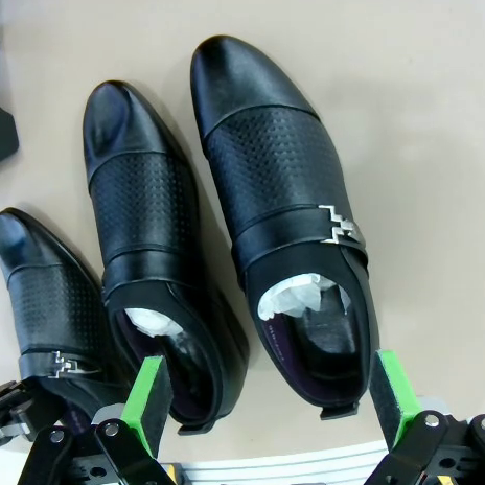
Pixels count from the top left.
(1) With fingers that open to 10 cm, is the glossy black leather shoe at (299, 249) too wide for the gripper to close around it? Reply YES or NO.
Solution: NO
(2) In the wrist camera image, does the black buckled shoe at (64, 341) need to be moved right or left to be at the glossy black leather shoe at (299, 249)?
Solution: right
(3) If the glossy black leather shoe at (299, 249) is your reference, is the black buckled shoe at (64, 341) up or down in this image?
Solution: down
